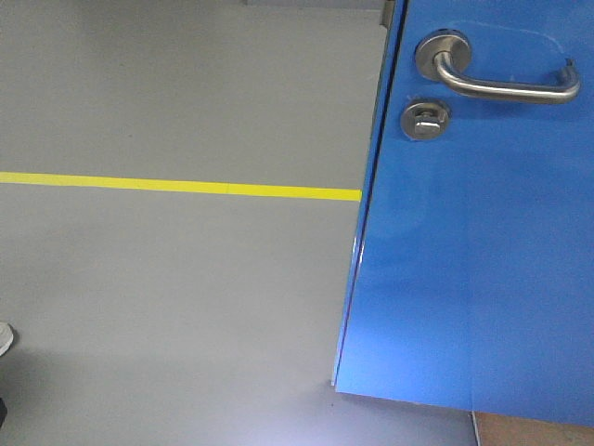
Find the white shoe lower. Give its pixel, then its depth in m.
(6, 334), 1.322 m
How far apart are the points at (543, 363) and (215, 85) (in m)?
1.786
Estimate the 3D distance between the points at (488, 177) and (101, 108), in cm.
205.8
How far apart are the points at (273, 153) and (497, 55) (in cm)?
145.1
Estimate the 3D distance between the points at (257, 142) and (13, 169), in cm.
98.1
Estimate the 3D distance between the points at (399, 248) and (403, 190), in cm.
13.1
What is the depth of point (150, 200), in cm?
172.6
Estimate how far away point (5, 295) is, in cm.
147.1
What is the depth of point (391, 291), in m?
0.808
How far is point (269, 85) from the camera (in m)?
2.156
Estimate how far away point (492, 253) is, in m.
0.701
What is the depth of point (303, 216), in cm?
168.0
